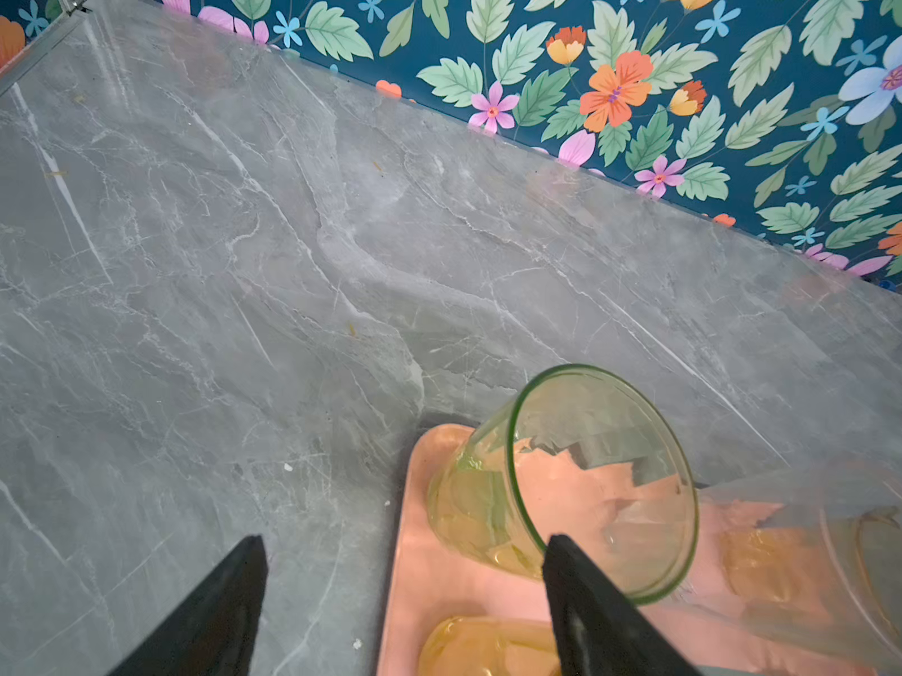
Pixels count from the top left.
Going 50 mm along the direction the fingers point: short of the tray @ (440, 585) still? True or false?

True.

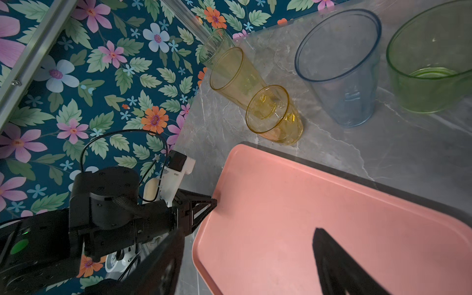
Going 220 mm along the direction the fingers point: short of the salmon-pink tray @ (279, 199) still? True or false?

False.

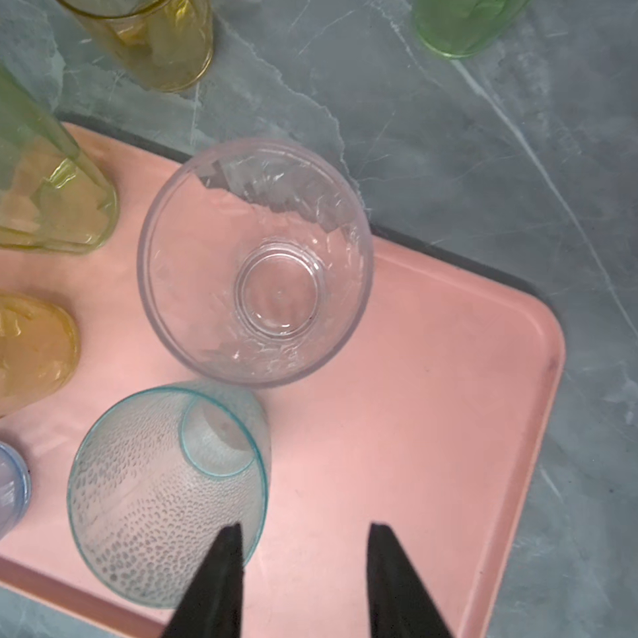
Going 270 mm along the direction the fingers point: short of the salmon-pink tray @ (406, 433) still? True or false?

False.

